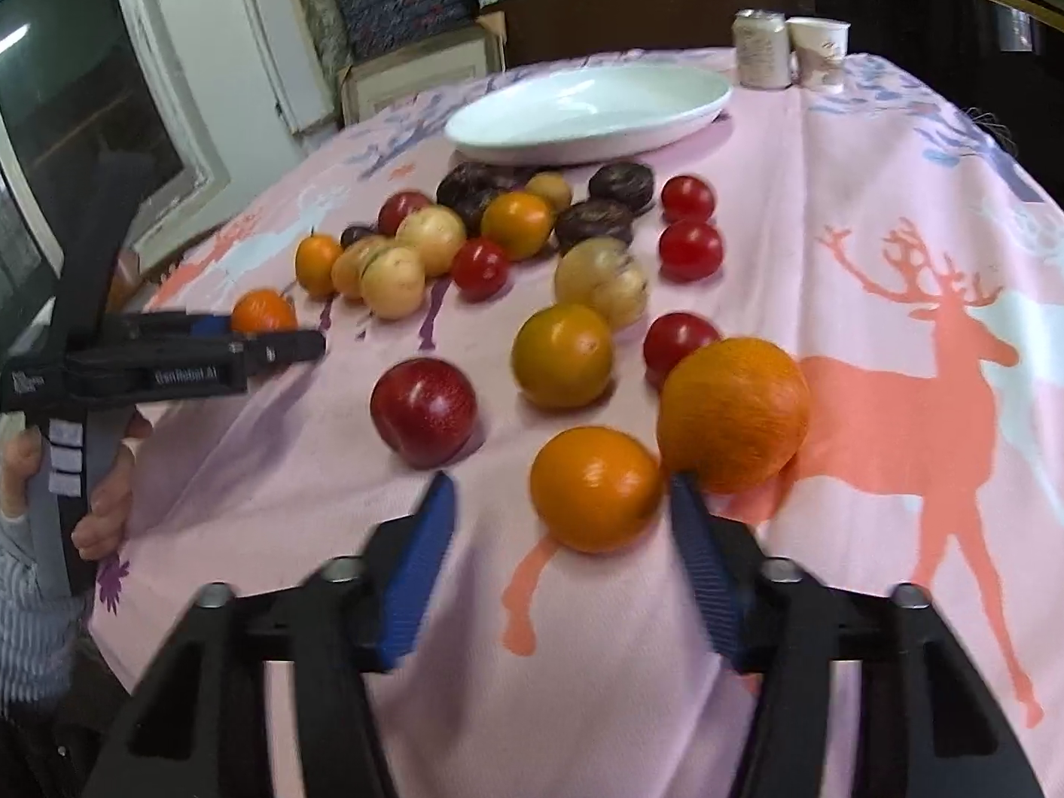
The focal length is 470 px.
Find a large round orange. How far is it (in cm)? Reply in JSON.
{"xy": [592, 482], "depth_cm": 11.6}
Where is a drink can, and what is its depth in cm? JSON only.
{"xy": [760, 35], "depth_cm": 36.9}
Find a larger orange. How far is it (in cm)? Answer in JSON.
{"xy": [735, 401], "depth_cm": 11.1}
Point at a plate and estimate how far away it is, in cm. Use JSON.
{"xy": [618, 109], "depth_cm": 39.8}
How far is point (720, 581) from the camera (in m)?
0.078
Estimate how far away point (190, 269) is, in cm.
38.0
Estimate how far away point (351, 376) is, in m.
0.211
